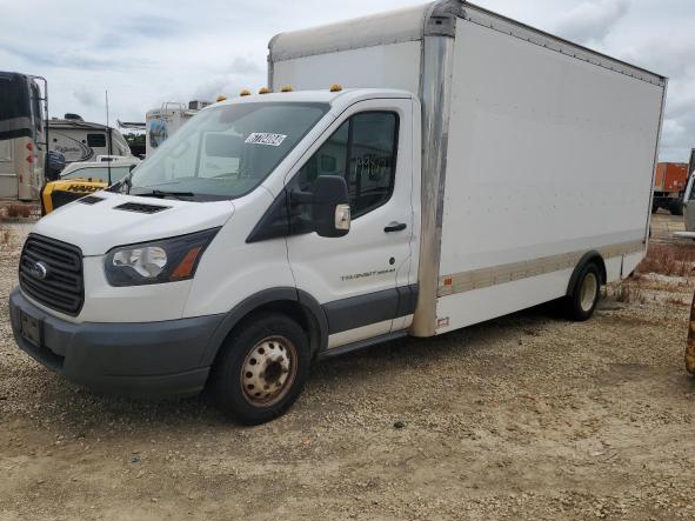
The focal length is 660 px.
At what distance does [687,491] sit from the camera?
3733mm

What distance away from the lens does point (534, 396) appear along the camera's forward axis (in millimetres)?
5242

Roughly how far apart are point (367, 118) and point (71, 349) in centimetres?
256

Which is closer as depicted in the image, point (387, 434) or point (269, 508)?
point (269, 508)

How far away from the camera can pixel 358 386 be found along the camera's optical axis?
531 centimetres

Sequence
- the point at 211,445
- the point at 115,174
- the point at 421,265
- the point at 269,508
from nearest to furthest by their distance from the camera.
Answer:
the point at 269,508 → the point at 211,445 → the point at 421,265 → the point at 115,174

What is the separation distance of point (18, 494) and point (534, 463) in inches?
117

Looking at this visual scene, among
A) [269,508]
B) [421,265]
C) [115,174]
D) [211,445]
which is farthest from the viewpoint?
[115,174]

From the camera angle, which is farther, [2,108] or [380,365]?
[2,108]

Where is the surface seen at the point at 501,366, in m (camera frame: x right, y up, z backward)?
(1.41, -0.97, -6.02)

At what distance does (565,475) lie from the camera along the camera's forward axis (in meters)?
3.93

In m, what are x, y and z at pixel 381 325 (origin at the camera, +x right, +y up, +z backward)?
(0.27, -0.51, -5.14)

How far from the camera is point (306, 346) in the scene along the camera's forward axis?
460cm

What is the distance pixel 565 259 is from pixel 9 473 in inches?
219

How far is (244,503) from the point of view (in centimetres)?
353

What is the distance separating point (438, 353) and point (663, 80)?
16.1 feet

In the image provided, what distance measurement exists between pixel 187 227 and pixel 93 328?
797 mm

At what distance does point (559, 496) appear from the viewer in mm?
3661

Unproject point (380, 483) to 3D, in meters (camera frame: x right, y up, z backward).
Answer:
(0.19, -1.28, -3.76)

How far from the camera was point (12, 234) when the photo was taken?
539 inches

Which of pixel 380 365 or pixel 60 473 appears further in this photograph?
pixel 380 365

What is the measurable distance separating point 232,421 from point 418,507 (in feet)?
4.87

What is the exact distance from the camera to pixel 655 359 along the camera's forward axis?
6393mm
